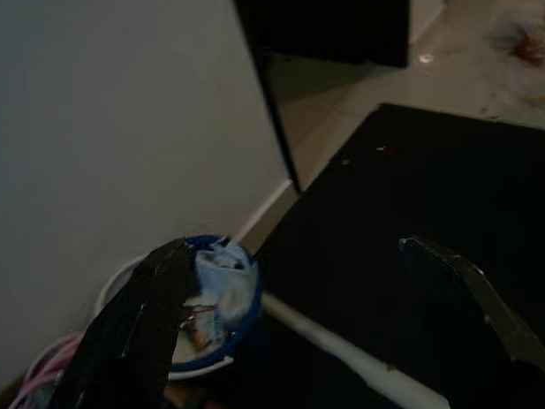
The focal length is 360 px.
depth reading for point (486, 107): 116.1 cm.
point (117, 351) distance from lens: 6.7 cm.
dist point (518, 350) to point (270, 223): 99.7 cm.
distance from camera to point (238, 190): 95.1 cm.
